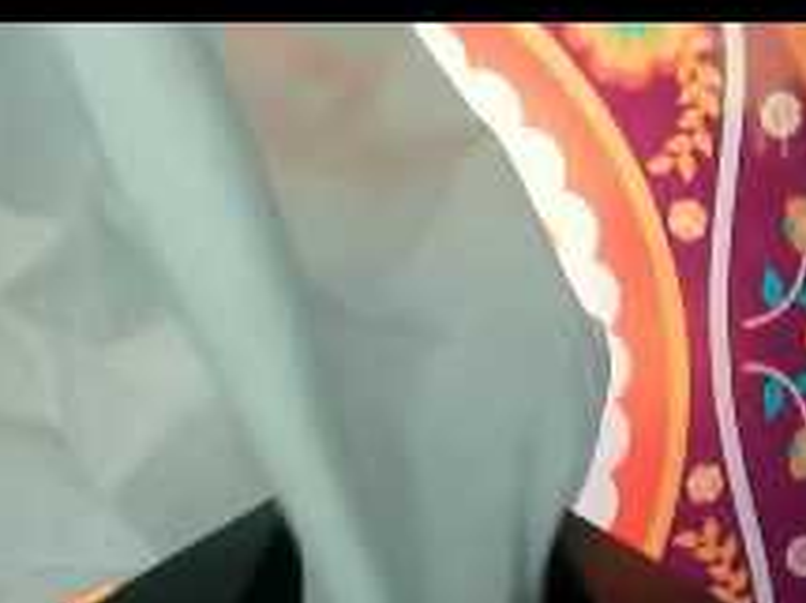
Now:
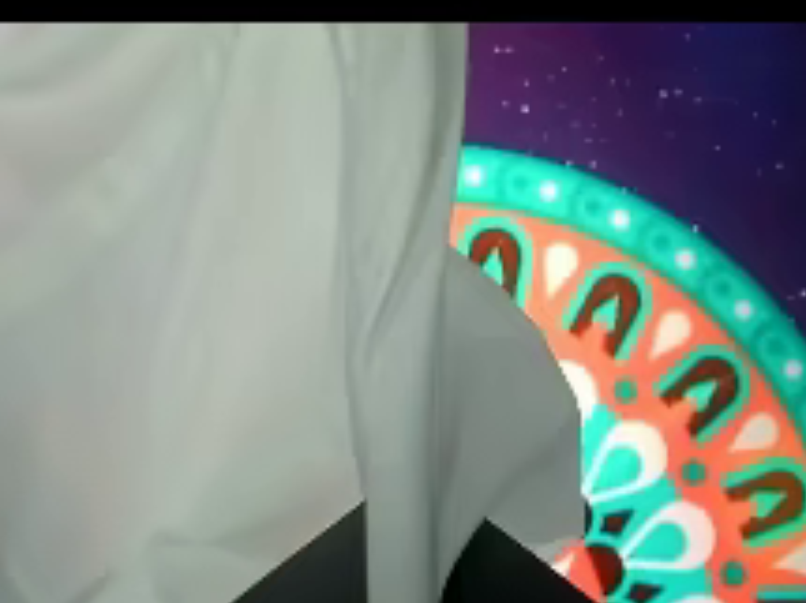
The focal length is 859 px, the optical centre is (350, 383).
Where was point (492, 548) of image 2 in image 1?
on the gripper
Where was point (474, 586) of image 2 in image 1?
on the gripper
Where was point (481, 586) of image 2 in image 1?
on the gripper
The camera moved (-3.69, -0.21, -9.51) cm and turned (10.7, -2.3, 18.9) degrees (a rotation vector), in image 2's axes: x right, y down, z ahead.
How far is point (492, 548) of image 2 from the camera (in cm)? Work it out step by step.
In image 1: it moves with the camera, so can't triangulate
Depth by eye ≈ 13.3 cm
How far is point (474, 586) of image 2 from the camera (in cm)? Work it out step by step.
In image 1: it moves with the camera, so can't triangulate
Depth by eye ≈ 12.2 cm
